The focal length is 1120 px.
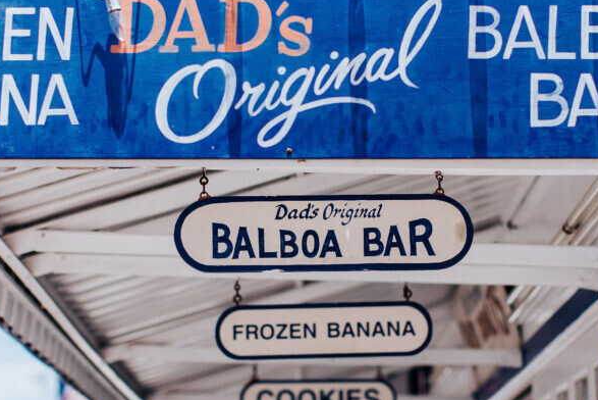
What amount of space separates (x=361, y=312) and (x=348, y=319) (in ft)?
0.25

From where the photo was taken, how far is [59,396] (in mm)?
17819

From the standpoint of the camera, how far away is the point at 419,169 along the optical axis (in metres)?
3.93

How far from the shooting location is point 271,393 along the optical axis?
8.65 m

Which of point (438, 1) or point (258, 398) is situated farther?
point (258, 398)

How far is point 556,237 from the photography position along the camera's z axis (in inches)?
279

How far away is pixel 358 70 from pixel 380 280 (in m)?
2.01

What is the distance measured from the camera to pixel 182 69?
3939mm

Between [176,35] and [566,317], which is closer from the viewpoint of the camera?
[176,35]

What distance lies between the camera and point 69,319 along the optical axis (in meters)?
7.28

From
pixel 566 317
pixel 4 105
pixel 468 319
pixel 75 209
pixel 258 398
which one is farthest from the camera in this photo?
pixel 468 319

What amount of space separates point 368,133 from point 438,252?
0.60 meters

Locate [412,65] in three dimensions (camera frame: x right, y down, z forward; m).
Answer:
(0.40, -0.47, 3.93)

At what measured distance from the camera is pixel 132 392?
10036mm

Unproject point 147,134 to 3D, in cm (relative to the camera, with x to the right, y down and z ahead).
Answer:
(-53, -23, 390)

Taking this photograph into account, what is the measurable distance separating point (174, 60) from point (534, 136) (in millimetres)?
1286

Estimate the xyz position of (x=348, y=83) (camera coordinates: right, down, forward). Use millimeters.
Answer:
(176, -410, 3922)

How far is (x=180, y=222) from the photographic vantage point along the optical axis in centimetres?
427

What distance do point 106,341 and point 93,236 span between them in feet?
9.86

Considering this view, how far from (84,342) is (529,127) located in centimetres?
479

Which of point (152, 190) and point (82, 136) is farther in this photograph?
point (152, 190)

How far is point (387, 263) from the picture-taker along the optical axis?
421 centimetres

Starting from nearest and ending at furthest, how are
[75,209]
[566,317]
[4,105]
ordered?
[4,105], [75,209], [566,317]
